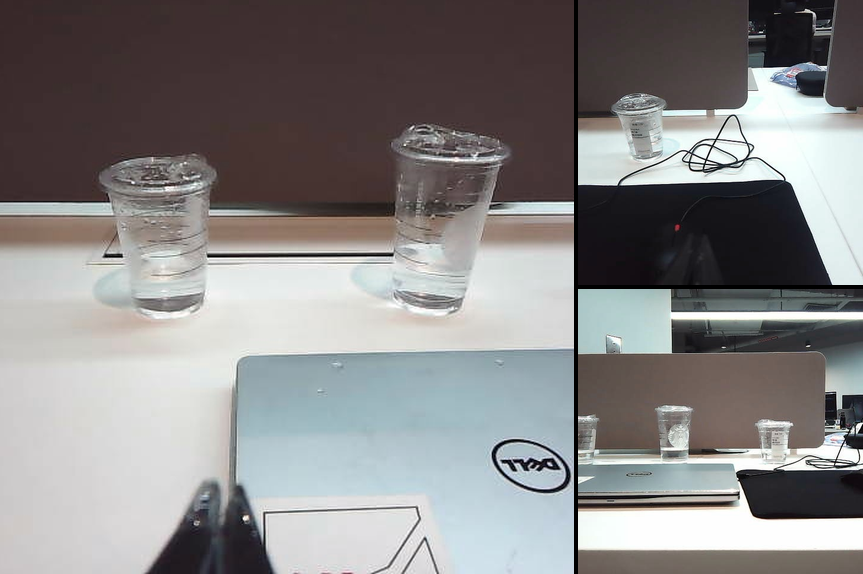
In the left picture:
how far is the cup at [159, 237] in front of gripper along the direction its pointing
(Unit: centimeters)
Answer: Roughly 34.8 centimeters
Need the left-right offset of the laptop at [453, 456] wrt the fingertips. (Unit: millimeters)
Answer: Right 105 millimeters
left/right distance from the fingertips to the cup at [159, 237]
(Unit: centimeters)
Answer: Left 9.1 centimeters
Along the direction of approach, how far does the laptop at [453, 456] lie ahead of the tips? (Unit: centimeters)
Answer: Roughly 16.3 centimeters
